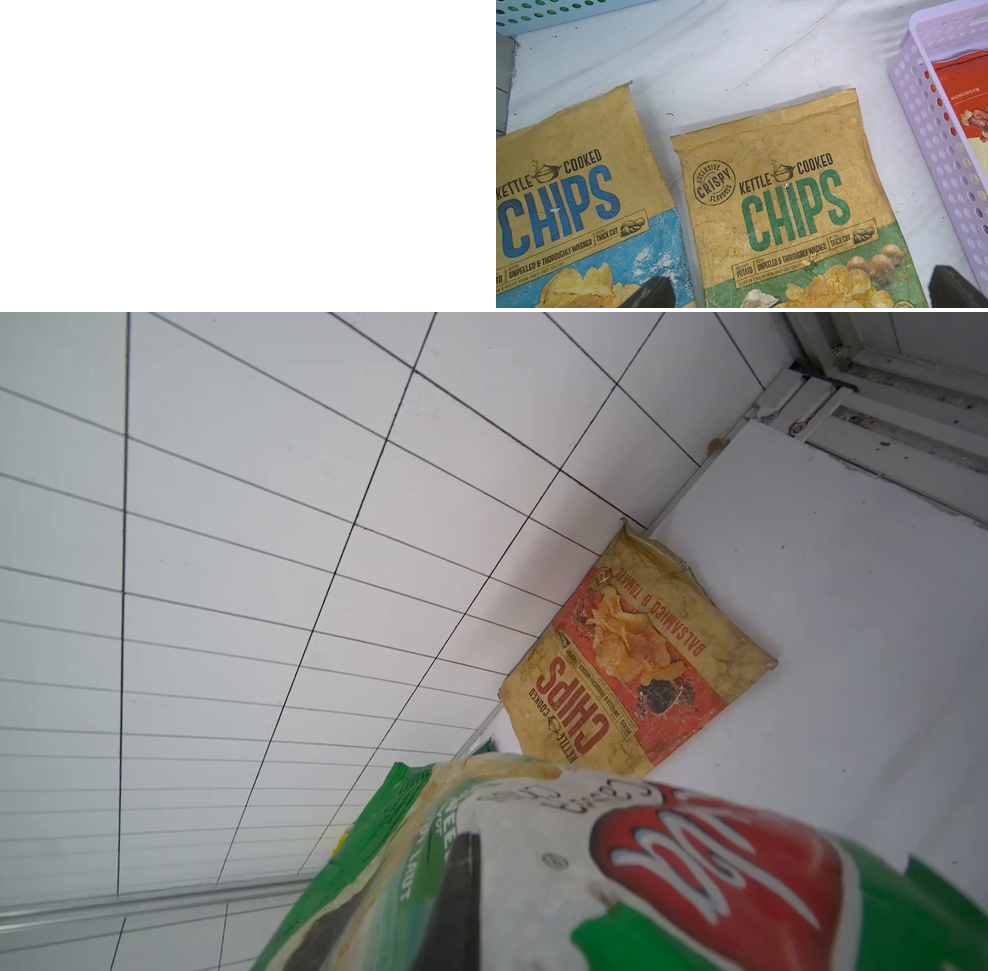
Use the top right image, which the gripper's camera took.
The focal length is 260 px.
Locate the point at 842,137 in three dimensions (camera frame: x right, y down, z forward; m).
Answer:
(0.116, -0.018, 0.277)

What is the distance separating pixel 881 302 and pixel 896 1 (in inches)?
13.74

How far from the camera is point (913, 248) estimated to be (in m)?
0.257

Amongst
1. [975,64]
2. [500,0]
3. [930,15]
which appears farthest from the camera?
[500,0]

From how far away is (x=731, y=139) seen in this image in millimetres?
297

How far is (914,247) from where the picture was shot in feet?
0.842

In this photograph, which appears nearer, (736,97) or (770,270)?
(770,270)

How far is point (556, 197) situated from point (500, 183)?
5.9 cm

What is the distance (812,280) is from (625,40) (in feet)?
1.125

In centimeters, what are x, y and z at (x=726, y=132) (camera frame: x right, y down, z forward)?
(-1.5, -2.3, 29.8)

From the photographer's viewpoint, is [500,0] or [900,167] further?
[500,0]

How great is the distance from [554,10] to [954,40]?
0.478m

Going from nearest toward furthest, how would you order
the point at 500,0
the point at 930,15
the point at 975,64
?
1. the point at 930,15
2. the point at 975,64
3. the point at 500,0

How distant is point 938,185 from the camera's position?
0.257m

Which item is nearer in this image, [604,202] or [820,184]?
[820,184]

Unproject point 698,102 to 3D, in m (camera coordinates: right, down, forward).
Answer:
(-0.048, -0.059, 0.318)

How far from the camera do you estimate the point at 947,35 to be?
0.816 ft

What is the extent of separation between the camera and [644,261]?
0.277 meters

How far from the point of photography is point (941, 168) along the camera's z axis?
239mm

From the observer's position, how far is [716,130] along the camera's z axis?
298mm

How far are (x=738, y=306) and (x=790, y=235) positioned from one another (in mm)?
79

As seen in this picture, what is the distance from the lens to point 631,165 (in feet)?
0.960

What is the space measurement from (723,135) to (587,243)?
0.166m
